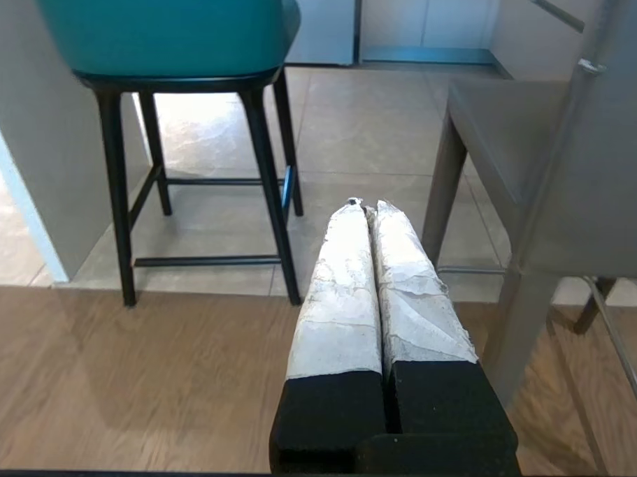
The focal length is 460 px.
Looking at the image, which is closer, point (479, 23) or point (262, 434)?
point (262, 434)

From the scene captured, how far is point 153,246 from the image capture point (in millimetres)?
1234

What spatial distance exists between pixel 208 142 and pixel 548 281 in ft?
5.009

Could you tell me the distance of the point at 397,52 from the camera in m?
2.442

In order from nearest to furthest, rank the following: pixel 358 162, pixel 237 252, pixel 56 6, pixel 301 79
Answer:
pixel 56 6
pixel 237 252
pixel 358 162
pixel 301 79

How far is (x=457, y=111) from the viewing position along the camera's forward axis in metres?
0.626

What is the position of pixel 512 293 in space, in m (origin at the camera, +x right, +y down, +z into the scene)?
(0.183, 0.052, 0.423)

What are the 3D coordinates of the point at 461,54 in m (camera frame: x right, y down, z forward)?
(0.770, -0.995, 2.425)

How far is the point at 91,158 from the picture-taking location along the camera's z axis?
1.199 m

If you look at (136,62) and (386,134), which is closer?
(136,62)

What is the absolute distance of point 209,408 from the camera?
86.7 cm

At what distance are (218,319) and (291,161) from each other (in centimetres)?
46.3

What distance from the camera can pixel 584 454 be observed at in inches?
31.30

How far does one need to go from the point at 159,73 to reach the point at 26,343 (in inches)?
26.30

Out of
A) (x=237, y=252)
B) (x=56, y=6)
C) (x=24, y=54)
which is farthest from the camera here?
(x=237, y=252)

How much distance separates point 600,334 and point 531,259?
78.8 cm

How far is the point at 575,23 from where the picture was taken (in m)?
1.507

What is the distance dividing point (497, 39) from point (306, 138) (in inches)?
48.26

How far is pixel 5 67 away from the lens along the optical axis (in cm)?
88.0

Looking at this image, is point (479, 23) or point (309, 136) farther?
point (479, 23)

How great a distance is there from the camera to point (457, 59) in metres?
2.443

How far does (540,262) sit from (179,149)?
1516mm

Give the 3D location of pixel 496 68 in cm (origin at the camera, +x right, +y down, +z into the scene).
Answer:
(94.6, -90.9, 238.9)
